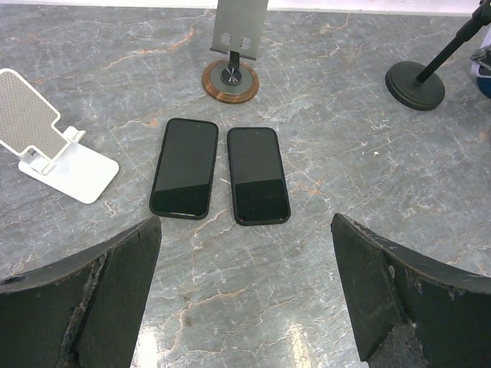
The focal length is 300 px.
Question: The black phone located at 181,189 — how wide is it in reality? A rough figure will do.
Answer: About 74 mm.

Question: Depth comparison between the black stand located at 415,84 and the black phone located at 181,189: which is farther?
Answer: the black stand

Question: how far the black stand located at 415,84 from the white folding stand located at 51,155
A rough figure will do.
Answer: Roughly 587 mm.

